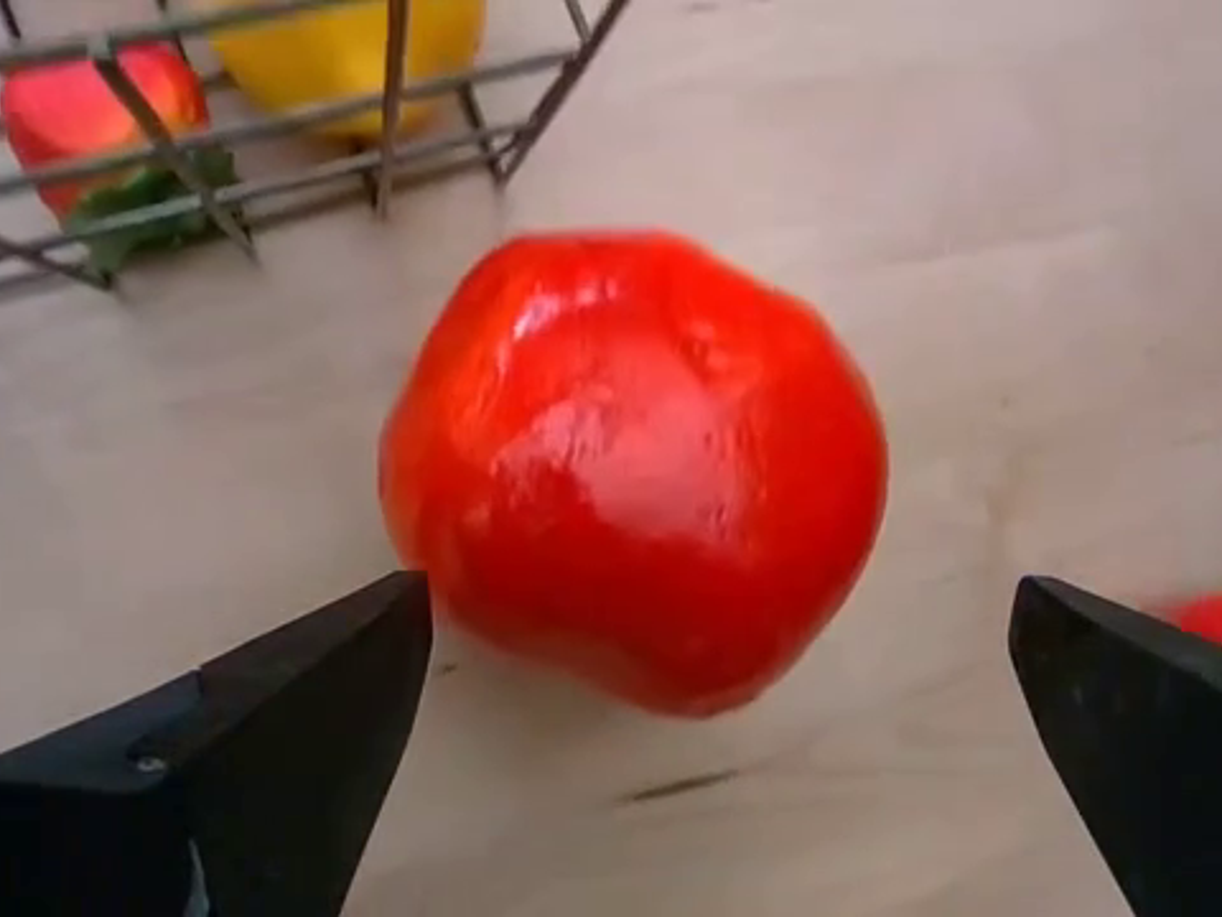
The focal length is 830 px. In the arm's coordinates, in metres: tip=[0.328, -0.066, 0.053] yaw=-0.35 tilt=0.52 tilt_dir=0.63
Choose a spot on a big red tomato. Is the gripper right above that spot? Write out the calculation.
Big red tomato: pixel (637, 472)
Where the gripper would land: (682, 608)
Gap right in the image ≈ -0.007 m
Gap up in the image ≈ 0.019 m
Image right, in the arm's axes = (cos(yaw), sin(yaw)) = (cos(-0.35), sin(-0.35)) = (0.939, -0.343)
Image up, in the arm's axes = (-sin(yaw), cos(yaw)) = (0.343, 0.939)
Move = gap right × image right + gap up × image up = -0.007 × (0.939, -0.343) + 0.019 × (0.343, 0.939) = (0.000, 0.020) m
Target = tip + move = (0.328, -0.066) + (0.000, 0.020) = (0.328, -0.046) m
Length of the move = √(0.000² + 0.020²) = 0.02000 m
Lined up (within 0.02 m)? 0.02000 ≥ 0.02, so no
